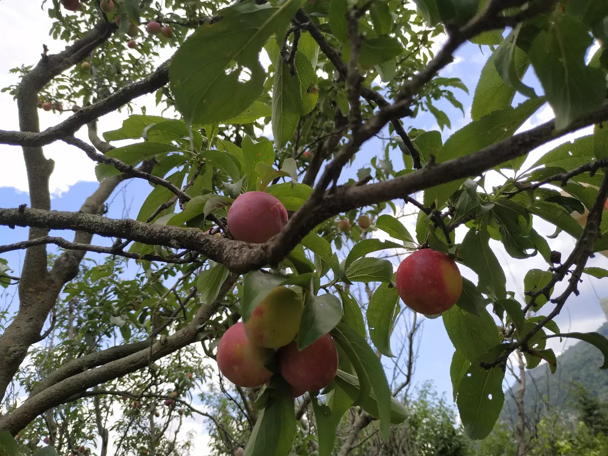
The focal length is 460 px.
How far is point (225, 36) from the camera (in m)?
0.26
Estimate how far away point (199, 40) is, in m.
0.26
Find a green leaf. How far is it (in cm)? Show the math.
Pixel: (373, 376)
Endpoints: (343, 323), (388, 438)
Span in the image = √((388 - 343)² + (438 - 323)²) = 123 px
Real span ≈ 7.1 cm
Distance from the camera = focal length × real span / span in the image = 460 × 7.1 / 123 = 26.6 cm
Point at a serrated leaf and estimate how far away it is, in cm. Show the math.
Pixel: (479, 140)
Endpoints: (424, 191), (541, 98)
Span in the image = √((541 - 424)² + (191 - 98)²) = 149 px
Real span ≈ 8.8 cm
Distance from the camera = focal length × real span / span in the image = 460 × 8.8 / 149 = 27.2 cm
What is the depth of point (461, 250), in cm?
34.8
